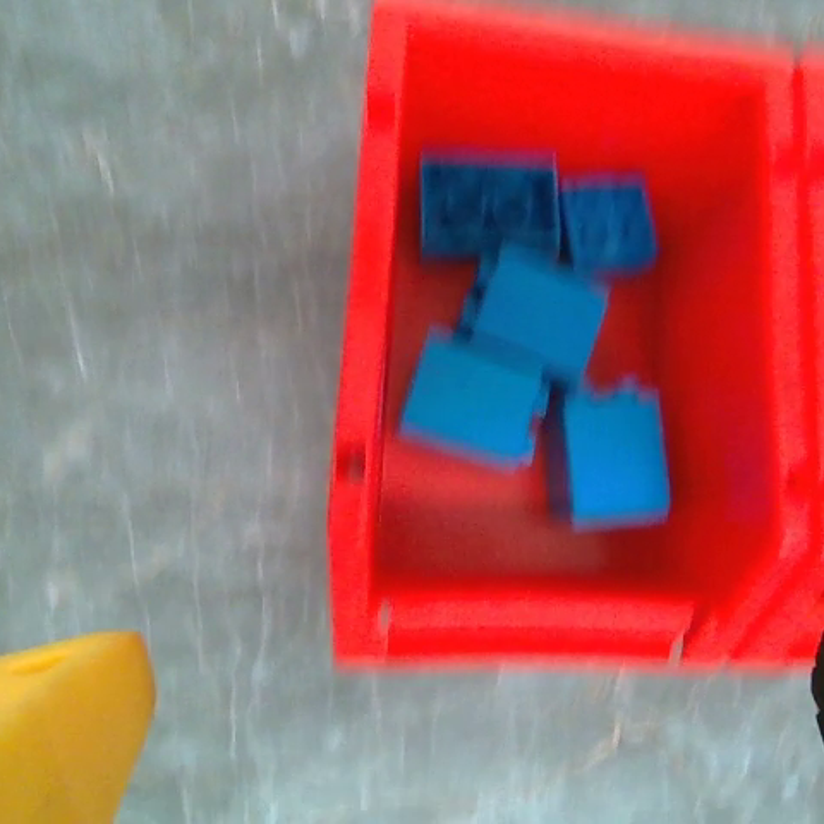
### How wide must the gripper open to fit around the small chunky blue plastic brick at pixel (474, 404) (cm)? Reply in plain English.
The span of the small chunky blue plastic brick at pixel (474, 404) from edge to edge is 3.8 centimeters.

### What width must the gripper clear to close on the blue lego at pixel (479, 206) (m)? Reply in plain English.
The true width of the blue lego at pixel (479, 206) is 0.033 meters.

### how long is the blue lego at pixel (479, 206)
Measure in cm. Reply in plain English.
The physical length of the blue lego at pixel (479, 206) comes to roughly 4.8 centimeters.

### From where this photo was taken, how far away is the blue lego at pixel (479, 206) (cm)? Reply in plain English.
The depth of the blue lego at pixel (479, 206) is 23.1 centimeters.

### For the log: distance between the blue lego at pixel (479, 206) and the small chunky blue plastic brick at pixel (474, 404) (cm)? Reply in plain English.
The straight-line distance between the blue lego at pixel (479, 206) and the small chunky blue plastic brick at pixel (474, 404) is 7.3 centimeters.

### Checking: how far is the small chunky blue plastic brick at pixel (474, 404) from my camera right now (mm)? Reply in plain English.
The distance between the lens and the small chunky blue plastic brick at pixel (474, 404) is 206 millimeters.

